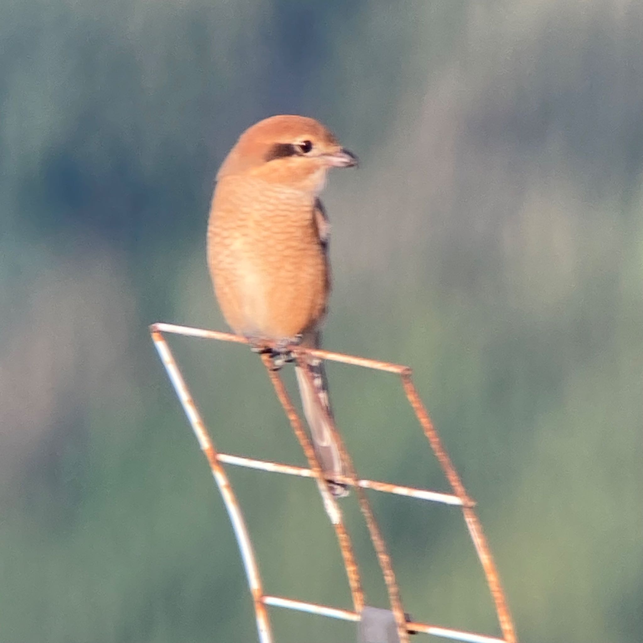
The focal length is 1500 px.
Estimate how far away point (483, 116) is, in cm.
95.0
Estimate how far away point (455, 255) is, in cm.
96.5
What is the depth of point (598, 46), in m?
0.94
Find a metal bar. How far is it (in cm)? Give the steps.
Pixel: (321, 486)
Opposite edges: (267, 355), (363, 606)
Size in the image = √((363 − 267)² + (606 − 355)²) = 269 px
Real size ≈ 12.2 cm
Depth = focal length × real size / size in the image = 1500 × 12.2 / 269 = 68.0 cm
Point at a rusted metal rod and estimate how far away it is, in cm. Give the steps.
Pixel: (341, 478)
Opposite edges: (218, 457), (461, 501)
Size in the image = √((461 − 218)² + (501 − 457)²) = 247 px
Real size ≈ 10.8 cm
Depth = focal length × real size / size in the image = 1500 × 10.8 / 247 = 65.6 cm
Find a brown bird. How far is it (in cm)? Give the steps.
Pixel: (279, 249)
Opposite edges: (264, 121), (336, 494)
Size in the image = √((336 − 264)² + (494 − 121)²) = 380 px
Real size ≈ 20.9 cm
Depth = focal length × real size / size in the image = 1500 × 20.9 / 380 = 82.5 cm
